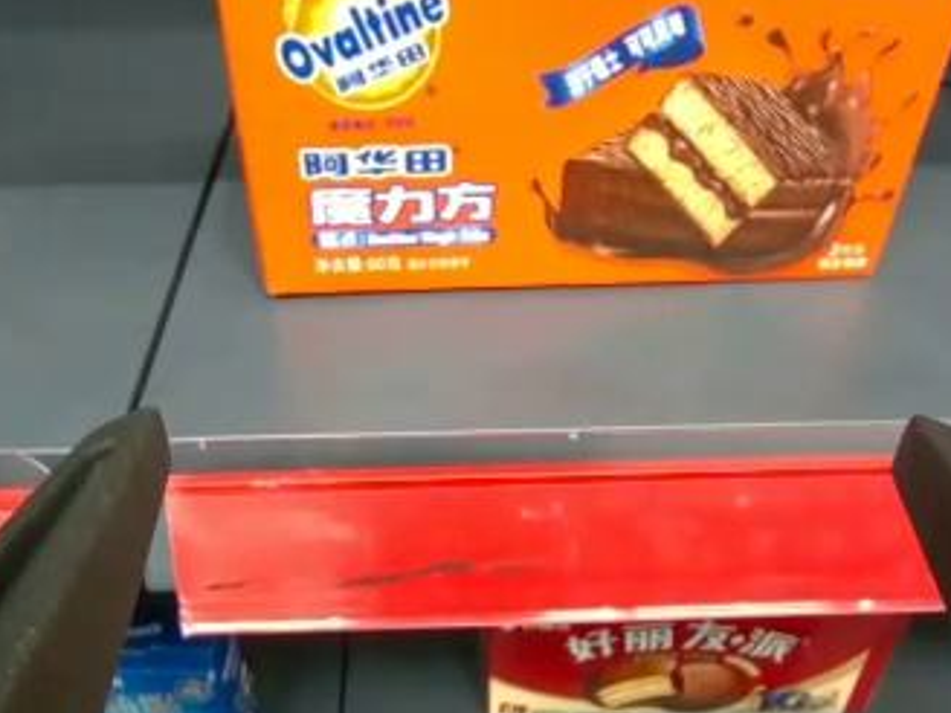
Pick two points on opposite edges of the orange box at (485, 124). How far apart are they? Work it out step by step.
Real size ≈ 16.8 cm
Opposite edges: (236, 124), (926, 124)
Apparent size = 926 - 236 = 690 px
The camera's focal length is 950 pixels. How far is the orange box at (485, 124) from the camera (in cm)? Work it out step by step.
Depth = focal length × real size / apparent size = 950 × 16.8 / 690 = 23.1 cm
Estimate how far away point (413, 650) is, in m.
0.649
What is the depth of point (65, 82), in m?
0.371
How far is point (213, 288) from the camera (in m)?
0.264
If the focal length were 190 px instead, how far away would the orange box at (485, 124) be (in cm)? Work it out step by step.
Depth = focal length × real size / apparent size = 190 × 16.8 / 690 = 4.6 cm
